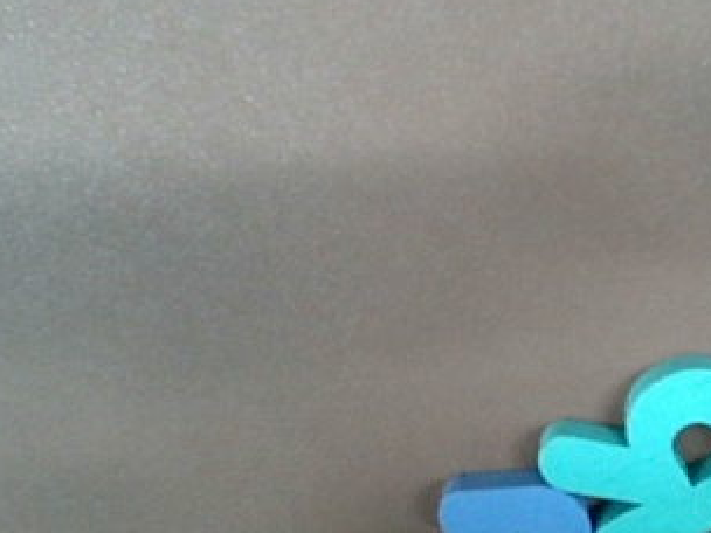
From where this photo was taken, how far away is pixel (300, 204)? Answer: about 14.5 cm
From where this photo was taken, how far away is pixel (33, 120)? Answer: about 15.3 cm
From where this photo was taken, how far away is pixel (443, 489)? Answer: about 14.5 cm
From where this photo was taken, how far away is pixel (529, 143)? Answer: about 13.5 cm
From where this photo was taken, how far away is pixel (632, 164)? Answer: about 13.2 cm
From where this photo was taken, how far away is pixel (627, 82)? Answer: about 13.0 cm
